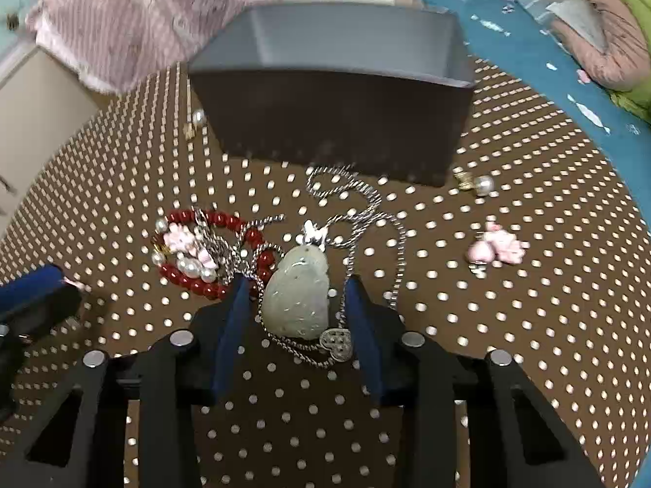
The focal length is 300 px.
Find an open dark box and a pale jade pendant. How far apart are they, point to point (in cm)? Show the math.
Open dark box: pixel (335, 114), depth ≈ 13.6 cm
Pale jade pendant: pixel (296, 296), depth ≈ 12.5 cm
Difference in the image plane ≈ 8.3 cm
Depth difference = 13.6 - 12.5 = 1.1 cm
Total distance = √(difference in the image plane² + depth difference²) = √(8.3² + 1.1²) = 8.4 cm
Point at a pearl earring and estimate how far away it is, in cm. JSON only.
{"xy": [474, 181], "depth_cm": 14.9}
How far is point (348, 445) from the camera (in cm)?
9.4
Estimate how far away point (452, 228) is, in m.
0.140
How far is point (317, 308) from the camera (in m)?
0.122
